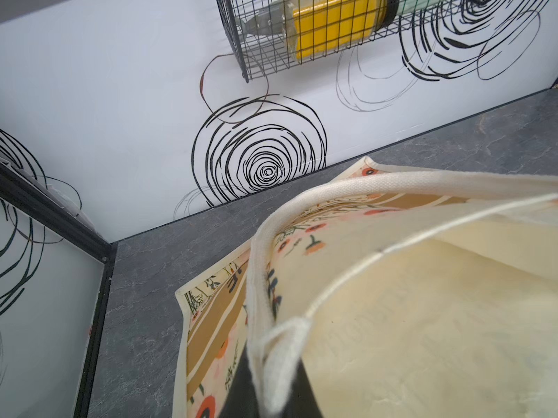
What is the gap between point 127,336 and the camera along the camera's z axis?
1.308 ft

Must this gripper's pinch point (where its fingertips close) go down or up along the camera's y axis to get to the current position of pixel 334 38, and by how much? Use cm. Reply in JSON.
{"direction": "up", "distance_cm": 20.5}

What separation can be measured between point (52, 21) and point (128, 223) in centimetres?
36.3

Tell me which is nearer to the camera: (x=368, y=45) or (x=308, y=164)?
(x=368, y=45)

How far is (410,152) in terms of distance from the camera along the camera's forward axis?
0.55 metres

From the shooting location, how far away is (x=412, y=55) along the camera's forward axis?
0.47 metres

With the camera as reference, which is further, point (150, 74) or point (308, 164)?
point (308, 164)

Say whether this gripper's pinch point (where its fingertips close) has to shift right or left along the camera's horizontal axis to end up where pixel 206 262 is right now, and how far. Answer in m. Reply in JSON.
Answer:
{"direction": "left", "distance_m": 0.142}

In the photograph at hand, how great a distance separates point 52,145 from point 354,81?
57.2 cm

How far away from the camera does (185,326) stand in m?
0.39

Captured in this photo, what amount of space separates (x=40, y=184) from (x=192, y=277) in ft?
1.11

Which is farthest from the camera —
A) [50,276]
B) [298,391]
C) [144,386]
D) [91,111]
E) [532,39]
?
[532,39]

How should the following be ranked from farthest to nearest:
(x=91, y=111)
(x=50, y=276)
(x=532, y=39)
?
1. (x=532, y=39)
2. (x=50, y=276)
3. (x=91, y=111)

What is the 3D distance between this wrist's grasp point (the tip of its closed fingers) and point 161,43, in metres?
0.42

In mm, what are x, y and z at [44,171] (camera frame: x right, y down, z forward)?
(-444, -66, 426)

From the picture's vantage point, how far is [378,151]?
0.57 meters

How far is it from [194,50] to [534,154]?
0.67 m

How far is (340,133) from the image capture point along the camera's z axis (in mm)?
548

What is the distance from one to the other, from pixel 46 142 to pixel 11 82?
0.307 feet

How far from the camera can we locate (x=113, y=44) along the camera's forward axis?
33.3 centimetres

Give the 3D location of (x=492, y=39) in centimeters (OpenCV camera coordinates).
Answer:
(42.9, -32.2, 49.4)

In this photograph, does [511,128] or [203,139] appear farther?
[511,128]

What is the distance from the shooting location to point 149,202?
524 mm

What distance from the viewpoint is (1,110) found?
34.8 cm

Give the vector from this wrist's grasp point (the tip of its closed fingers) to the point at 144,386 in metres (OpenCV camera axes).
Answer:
(-0.204, 0.206, 0.255)

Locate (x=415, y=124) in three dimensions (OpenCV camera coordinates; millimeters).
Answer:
(330, -193, 585)

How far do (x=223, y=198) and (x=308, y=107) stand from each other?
27.5 centimetres
